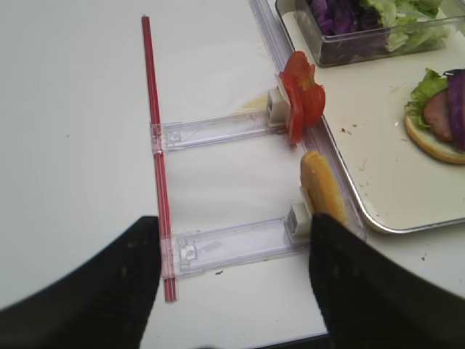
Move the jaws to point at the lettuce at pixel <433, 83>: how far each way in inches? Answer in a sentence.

The alignment correction needed for the lettuce at pixel <433, 83> in the gripper's own frame is 9.0 inches to the right and 0.0 inches up.

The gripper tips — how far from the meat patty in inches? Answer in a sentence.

Distance from the claw tips to the meat patty is estimated at 13.4 inches.

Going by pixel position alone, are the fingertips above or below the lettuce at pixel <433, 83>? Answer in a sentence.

In the picture, the fingertips are below the lettuce at pixel <433, 83>.

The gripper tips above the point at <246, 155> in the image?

No.

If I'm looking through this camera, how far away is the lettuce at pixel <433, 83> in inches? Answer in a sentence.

The photo places the lettuce at pixel <433, 83> at a depth of 16.0 inches.

